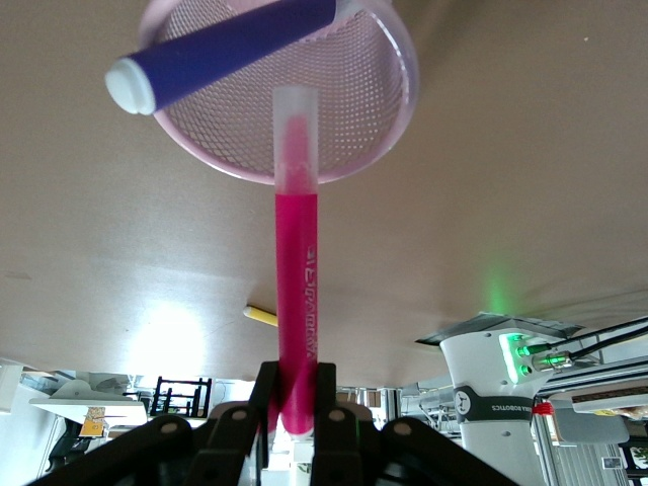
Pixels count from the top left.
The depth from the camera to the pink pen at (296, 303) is 13.6 centimeters.
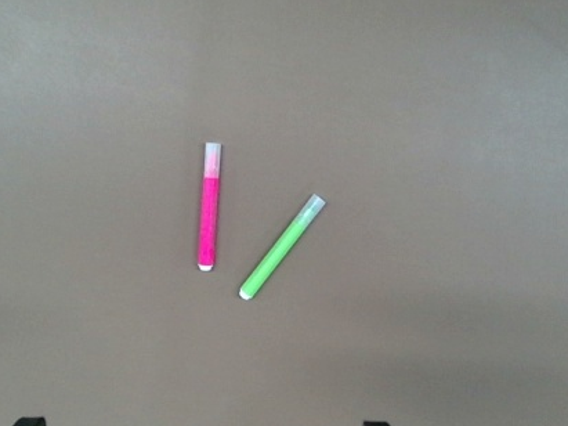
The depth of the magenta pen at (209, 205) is 55.1 centimeters.
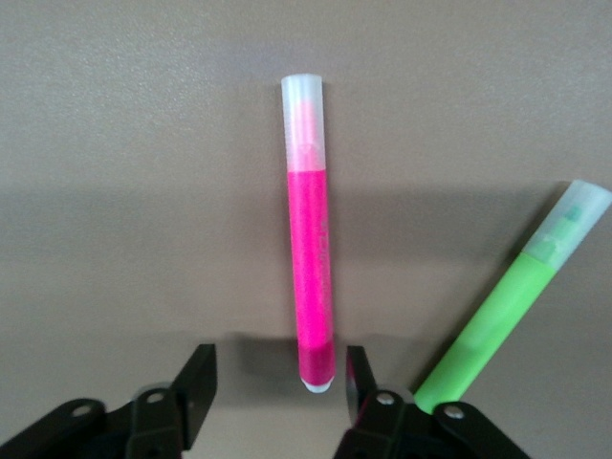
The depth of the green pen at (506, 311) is 15.3 centimeters.
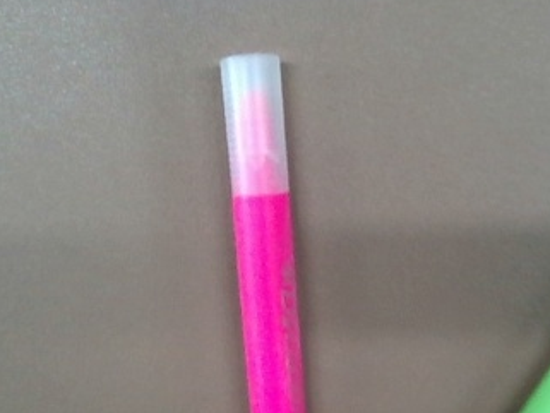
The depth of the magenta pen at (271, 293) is 17.4 centimeters.
